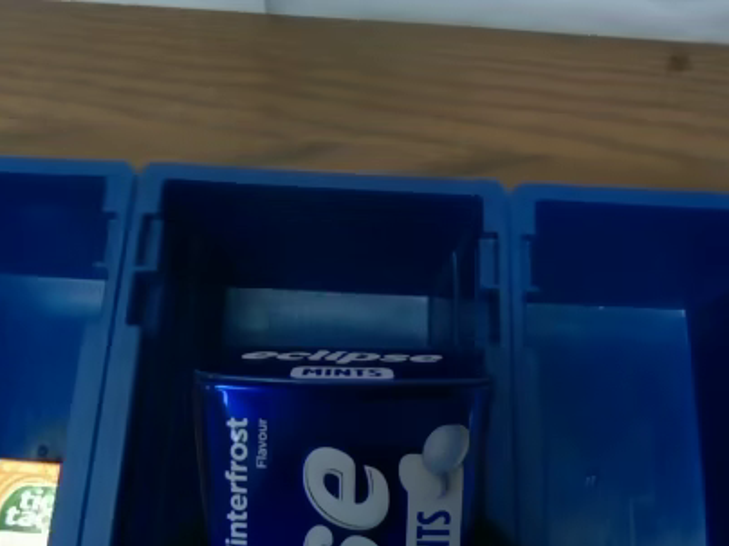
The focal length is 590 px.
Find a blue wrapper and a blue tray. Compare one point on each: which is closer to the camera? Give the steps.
Blue wrapper: at (341, 431), depth ≈ 7.1 cm
Blue tray: at (36, 285), depth ≈ 23.4 cm
Compare the depths: 7.1 < 23.4
Answer: blue wrapper
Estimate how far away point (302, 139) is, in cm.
25.9
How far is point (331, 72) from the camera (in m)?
0.27
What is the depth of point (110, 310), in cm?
15.1
